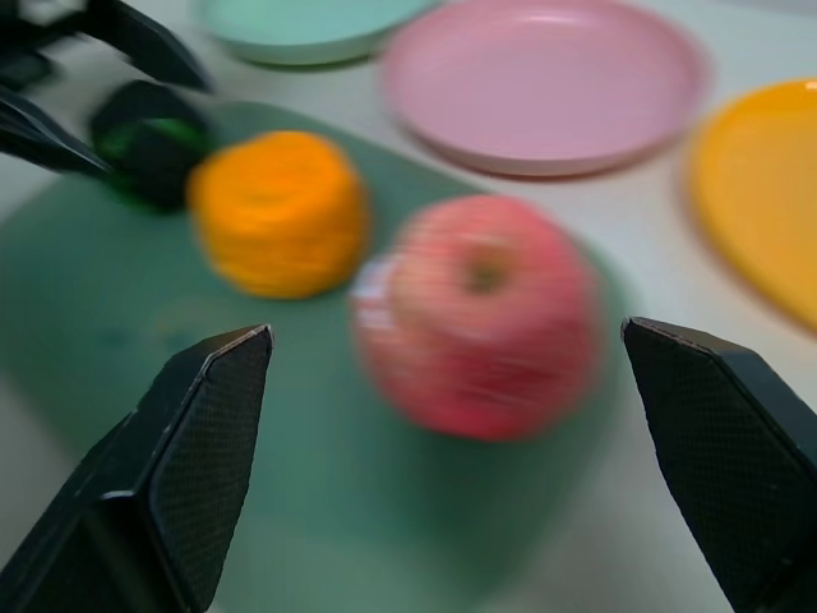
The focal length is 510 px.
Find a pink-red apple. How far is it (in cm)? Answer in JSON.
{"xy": [478, 313], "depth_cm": 14.2}
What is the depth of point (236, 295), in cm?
23.0
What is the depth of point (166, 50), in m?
0.250
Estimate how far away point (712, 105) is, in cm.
28.6
